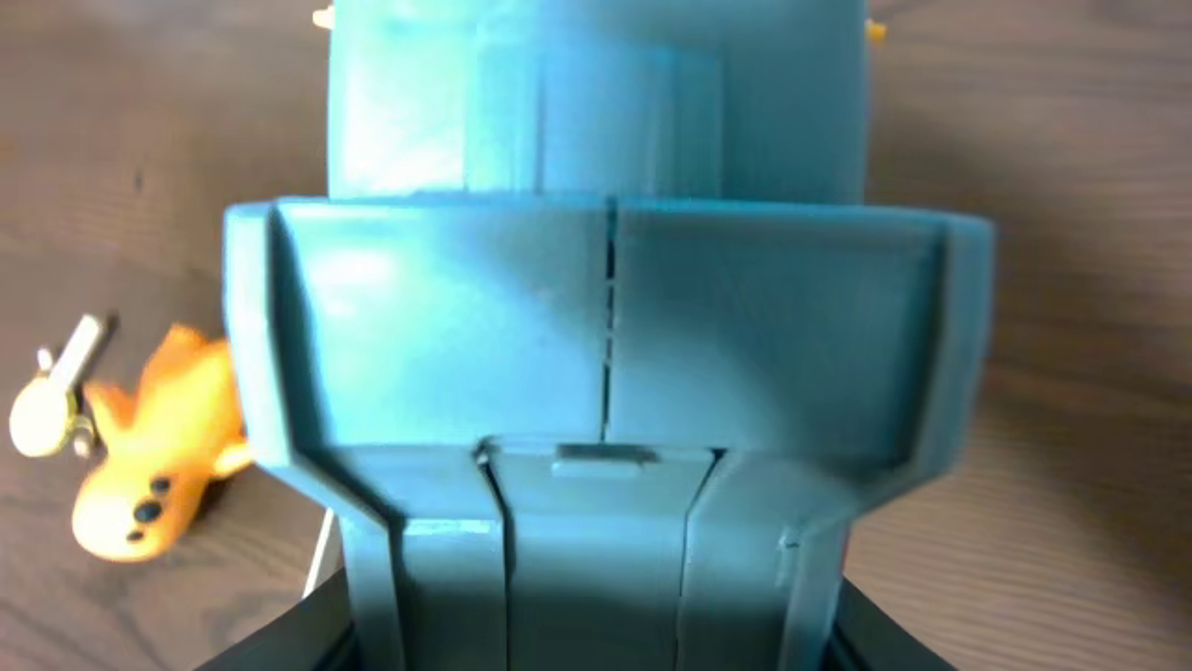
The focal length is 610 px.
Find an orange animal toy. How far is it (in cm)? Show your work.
Position in the image: (168, 429)
Endpoints: (155, 556), (176, 324)
Size in the image = √((176 - 155)² + (556 - 324)²) = 233 px
True size ≈ 13.7 cm
Depth = focal length · true size / size in the image = 610 · 13.7 / 233 = 35.9 cm
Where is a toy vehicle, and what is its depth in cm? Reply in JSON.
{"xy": [606, 355], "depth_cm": 5.1}
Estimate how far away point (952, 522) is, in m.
0.299
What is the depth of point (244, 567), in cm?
37.2
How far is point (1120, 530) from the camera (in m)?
0.283
